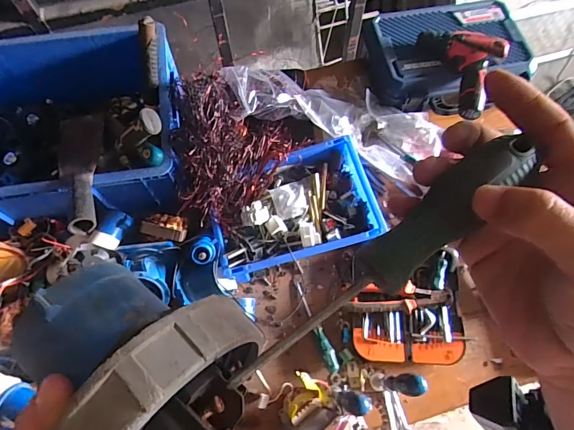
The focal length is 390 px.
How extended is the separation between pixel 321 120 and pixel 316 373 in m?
0.50

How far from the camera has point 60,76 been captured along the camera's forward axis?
2.882ft

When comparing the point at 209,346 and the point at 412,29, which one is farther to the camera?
the point at 412,29

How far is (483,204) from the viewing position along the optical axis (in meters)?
0.18

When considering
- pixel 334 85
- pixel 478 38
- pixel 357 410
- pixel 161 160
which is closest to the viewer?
pixel 357 410

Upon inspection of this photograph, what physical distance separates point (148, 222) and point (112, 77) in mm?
422

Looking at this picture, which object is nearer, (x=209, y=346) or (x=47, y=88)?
(x=209, y=346)

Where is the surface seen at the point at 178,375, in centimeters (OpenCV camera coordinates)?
(-4.2, 6.3, 15.6)

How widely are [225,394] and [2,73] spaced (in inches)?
37.58

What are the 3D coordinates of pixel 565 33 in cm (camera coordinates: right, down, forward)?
(122.8, -80.0, 170.5)

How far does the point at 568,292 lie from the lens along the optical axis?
16.4 centimetres

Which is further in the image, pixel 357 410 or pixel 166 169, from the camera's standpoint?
pixel 166 169

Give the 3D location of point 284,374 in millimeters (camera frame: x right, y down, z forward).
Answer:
(-5, 290, 722)

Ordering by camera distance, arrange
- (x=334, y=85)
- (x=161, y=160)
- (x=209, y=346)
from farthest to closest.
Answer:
(x=334, y=85), (x=161, y=160), (x=209, y=346)

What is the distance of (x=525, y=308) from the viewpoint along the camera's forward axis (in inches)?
7.67

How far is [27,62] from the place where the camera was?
0.82m

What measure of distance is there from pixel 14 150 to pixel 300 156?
581 millimetres

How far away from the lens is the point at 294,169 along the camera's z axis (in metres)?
0.79

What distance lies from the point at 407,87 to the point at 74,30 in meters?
0.71

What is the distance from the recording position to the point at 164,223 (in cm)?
73.5

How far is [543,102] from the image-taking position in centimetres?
19.2

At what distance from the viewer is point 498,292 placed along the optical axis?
209 millimetres

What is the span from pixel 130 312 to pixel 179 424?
0.06 metres
